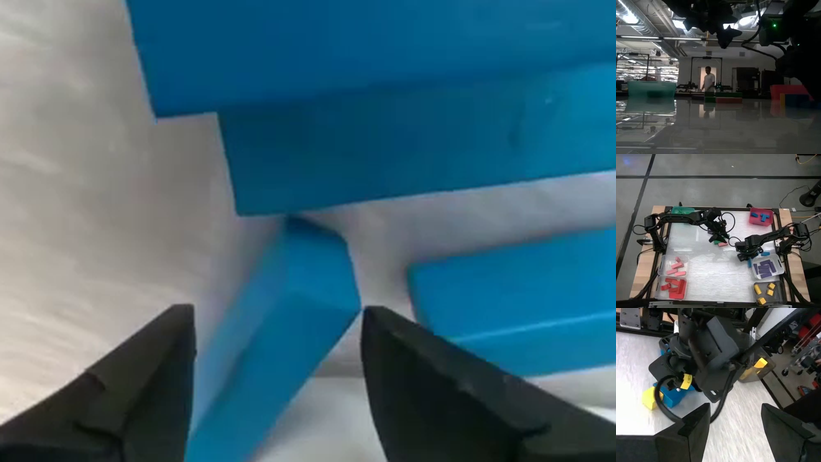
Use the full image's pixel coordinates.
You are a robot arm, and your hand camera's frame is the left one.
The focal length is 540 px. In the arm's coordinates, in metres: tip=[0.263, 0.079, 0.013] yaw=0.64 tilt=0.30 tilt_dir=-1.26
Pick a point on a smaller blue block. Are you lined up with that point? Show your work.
Smaller blue block: pixel (284, 311)
Going straight down, the gripper lands at: (289, 330)
Offset right in the picture ~ -0.002 m
Offset up in the picture ~ 0.013 m
Picture right, in the arm's axes = (cos(yaw), sin(yaw)) = (cos(0.64), sin(0.64)) = (0.802, 0.597)
Picture up, in the arm's axes = (-sin(yaw), cos(yaw)) = (-0.597, 0.802)
Move = offset right * picture right + offset up * picture up = -0.002 * (0.802, 0.597) + 0.013 * (-0.597, 0.802) = (-0.009, 0.009) m
New position = tip + move = (0.263, 0.079) + (-0.009, 0.009) = (0.254, 0.088) m
Length of the move = sqrt((-0.009)**2 + 0.009**2) = 0.013 m
Lined up (within 0.02 m)? 0.013 < 0.02, so yes
